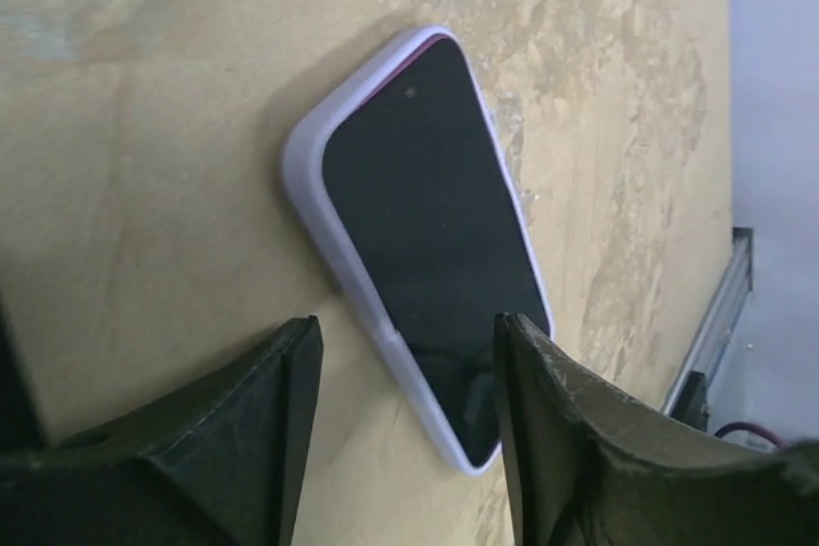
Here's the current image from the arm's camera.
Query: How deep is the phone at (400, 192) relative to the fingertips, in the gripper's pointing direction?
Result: 34 mm
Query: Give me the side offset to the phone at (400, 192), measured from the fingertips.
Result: 3 mm left
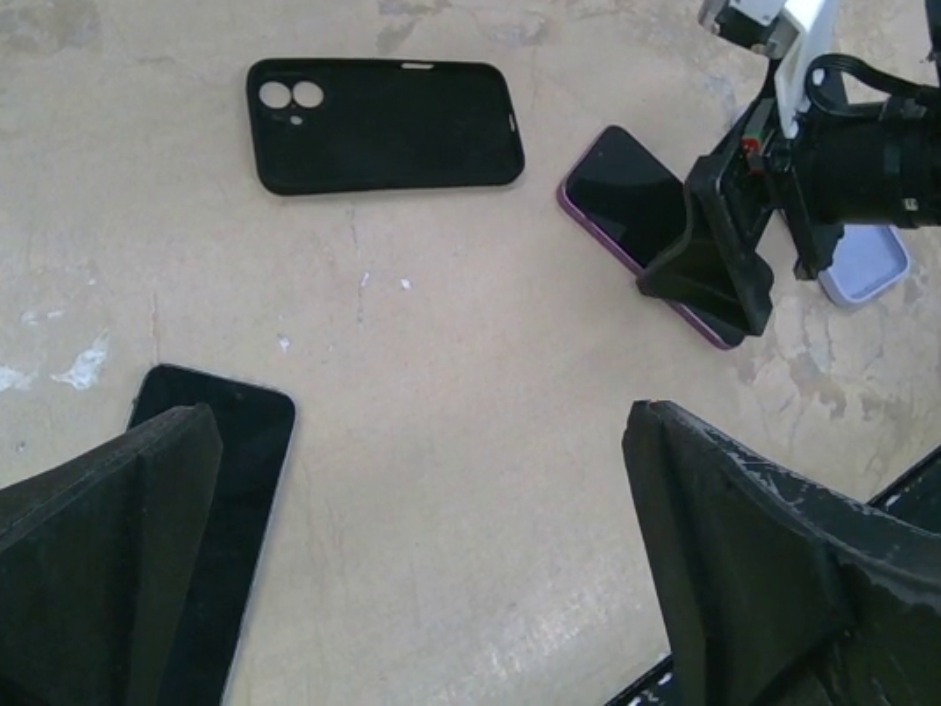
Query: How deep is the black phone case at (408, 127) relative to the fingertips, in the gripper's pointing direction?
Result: 270 mm
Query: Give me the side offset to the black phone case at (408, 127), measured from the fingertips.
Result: 23 mm left
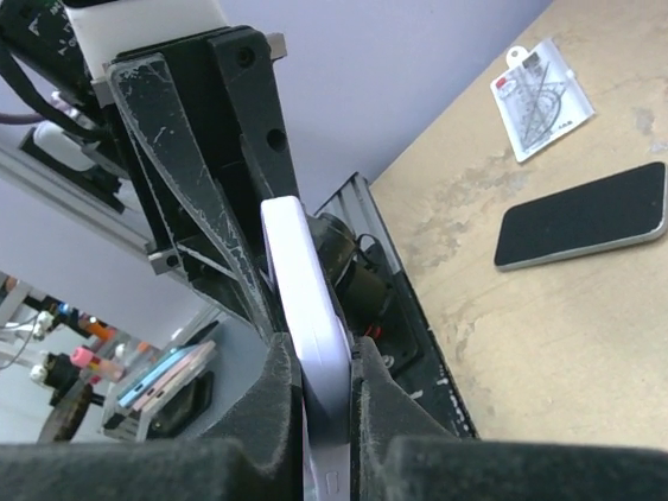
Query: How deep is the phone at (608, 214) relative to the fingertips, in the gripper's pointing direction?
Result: 220 mm
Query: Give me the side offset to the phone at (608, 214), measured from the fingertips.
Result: 217 mm right
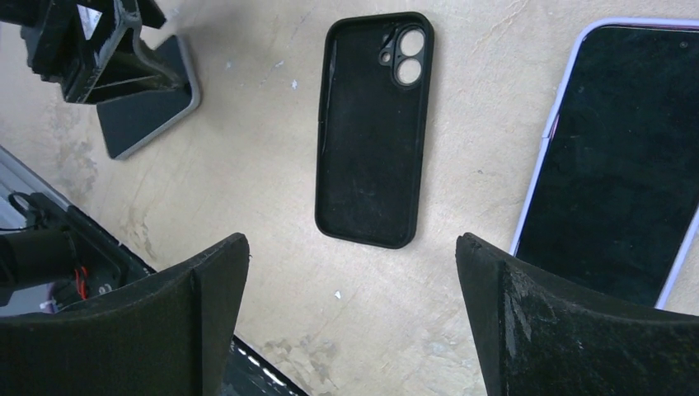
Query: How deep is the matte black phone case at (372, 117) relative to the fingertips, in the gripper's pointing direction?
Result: 117 mm
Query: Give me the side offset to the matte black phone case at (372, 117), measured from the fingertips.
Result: 13 mm right
